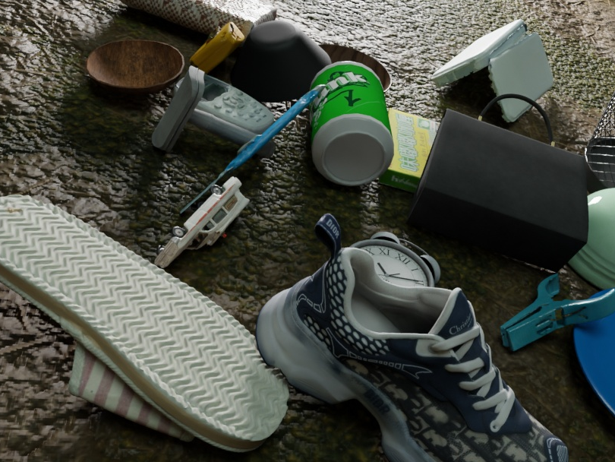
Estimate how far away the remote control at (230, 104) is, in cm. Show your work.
Edges: (202, 92), (273, 121)
True size parallel to the image plane ≈ 8.5 cm
Size in the image = √((273 - 202)² + (121 - 92)²) = 77 px
Focal length ≈ 700 px
Depth = focal length × true size / size in the image = 700 × 8.5 / 77 = 77.3 cm
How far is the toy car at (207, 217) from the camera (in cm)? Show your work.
Edges: (241, 183), (158, 267)
True size parallel to the image plane ≈ 10.7 cm
Size in the image = √((241 - 158)² + (267 - 183)²) = 118 px
Depth = focal length × true size / size in the image = 700 × 10.7 / 118 = 63.5 cm
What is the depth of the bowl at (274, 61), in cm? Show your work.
Edges: (301, 30), (248, 95)
True size parallel to the image plane ≈ 9.9 cm
Size in the image = √((301 - 248)² + (95 - 30)²) = 84 px
Depth = focal length × true size / size in the image = 700 × 9.9 / 84 = 82.5 cm
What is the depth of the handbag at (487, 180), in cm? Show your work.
Edges: (424, 167), (588, 225)
True size parallel to the image plane ≈ 19.3 cm
Size in the image = √((588 - 424)² + (225 - 167)²) = 174 px
Depth = focal length × true size / size in the image = 700 × 19.3 / 174 = 77.6 cm
